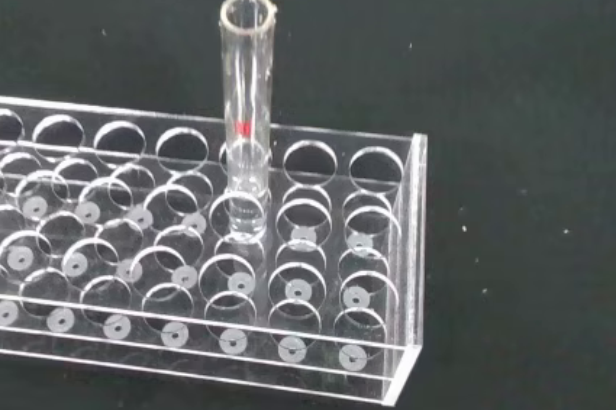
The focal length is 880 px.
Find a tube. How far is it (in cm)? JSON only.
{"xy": [250, 13], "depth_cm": 26.6}
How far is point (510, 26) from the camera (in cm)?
44.0
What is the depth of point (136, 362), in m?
0.36
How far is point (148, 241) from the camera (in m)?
0.38
